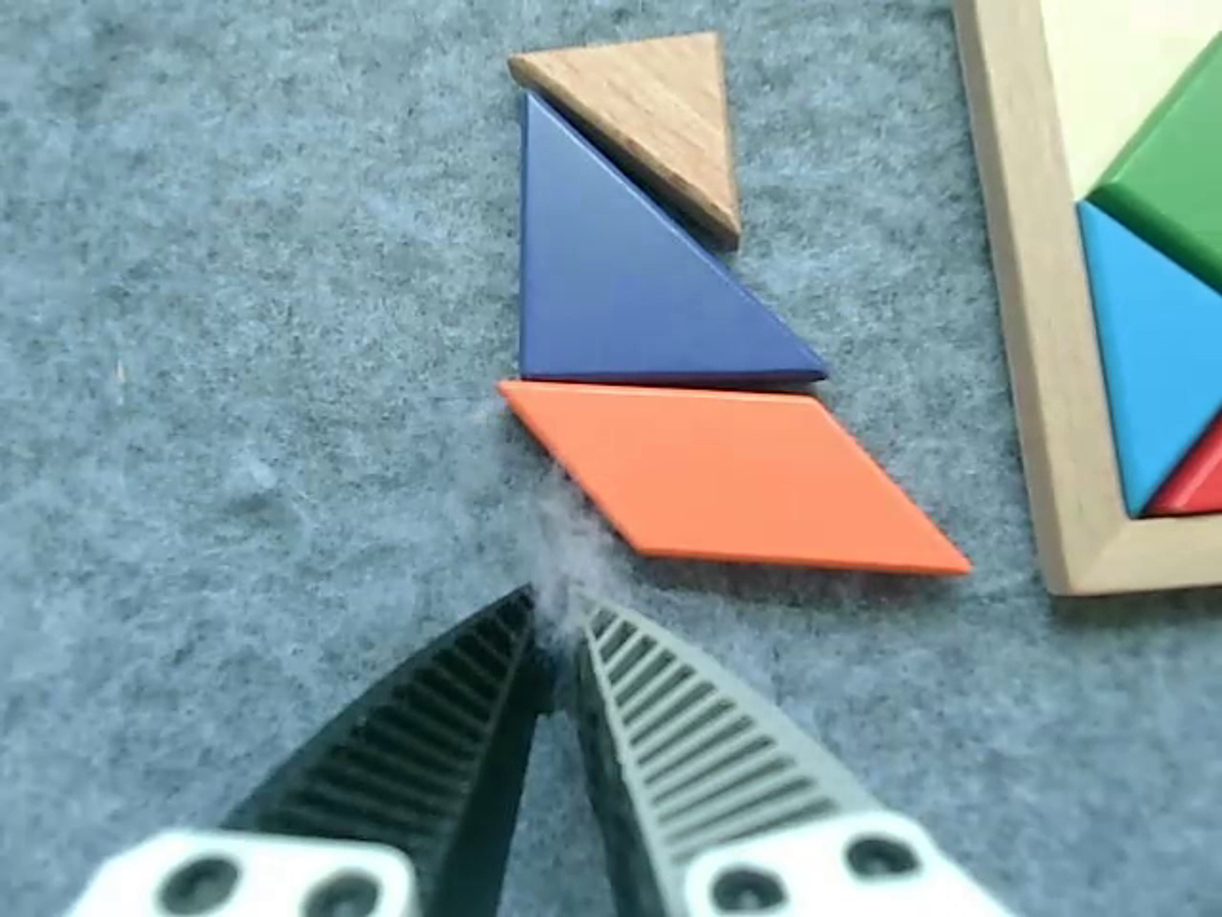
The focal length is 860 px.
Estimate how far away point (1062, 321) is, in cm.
12.7
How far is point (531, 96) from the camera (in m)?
0.135
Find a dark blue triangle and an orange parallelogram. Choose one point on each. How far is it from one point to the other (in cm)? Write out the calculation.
Dark blue triangle: pixel (621, 279), depth ≈ 13.0 cm
Orange parallelogram: pixel (737, 476), depth ≈ 12.5 cm
Gap across the image ≈ 3.4 cm
Depth gap = 13.0 − 12.5 = 0.5 cm
Total distance = √(gap across the image² + depth gap²) = √(3.4² + 0.5²) = 3.4 cm
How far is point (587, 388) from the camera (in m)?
0.129
